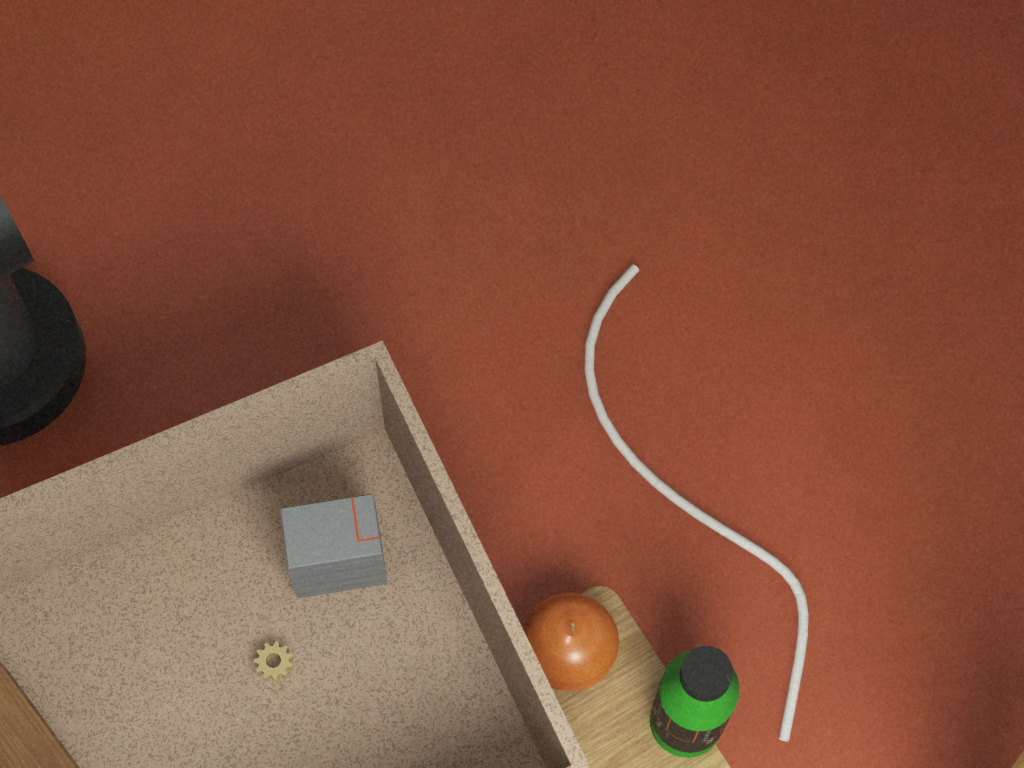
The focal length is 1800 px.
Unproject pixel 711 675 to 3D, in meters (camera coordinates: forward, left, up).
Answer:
(1.041, -0.116, -0.169)

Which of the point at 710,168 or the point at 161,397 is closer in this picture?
the point at 161,397

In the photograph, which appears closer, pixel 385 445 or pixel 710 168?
pixel 385 445

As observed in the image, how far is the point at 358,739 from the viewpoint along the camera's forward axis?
1.145m

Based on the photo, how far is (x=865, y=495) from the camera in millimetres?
1222

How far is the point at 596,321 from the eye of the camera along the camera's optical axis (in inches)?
49.84

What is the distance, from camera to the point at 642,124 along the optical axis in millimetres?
1341

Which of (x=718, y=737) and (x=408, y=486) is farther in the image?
(x=408, y=486)

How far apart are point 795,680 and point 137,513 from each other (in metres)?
0.441

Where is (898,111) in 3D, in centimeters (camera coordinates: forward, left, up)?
(134.8, -29.0, 20.4)

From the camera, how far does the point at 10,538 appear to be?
1.118 m

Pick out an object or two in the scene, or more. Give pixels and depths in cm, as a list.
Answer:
- bottle (694, 702): 105.4 cm

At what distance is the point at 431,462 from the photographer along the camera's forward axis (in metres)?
1.098

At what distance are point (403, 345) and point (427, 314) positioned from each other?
0.096 ft

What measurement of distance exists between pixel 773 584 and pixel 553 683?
0.171 metres

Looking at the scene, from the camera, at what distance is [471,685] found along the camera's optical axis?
116.0 centimetres

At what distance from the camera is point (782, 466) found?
4.036ft

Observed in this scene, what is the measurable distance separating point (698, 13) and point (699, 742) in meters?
0.577
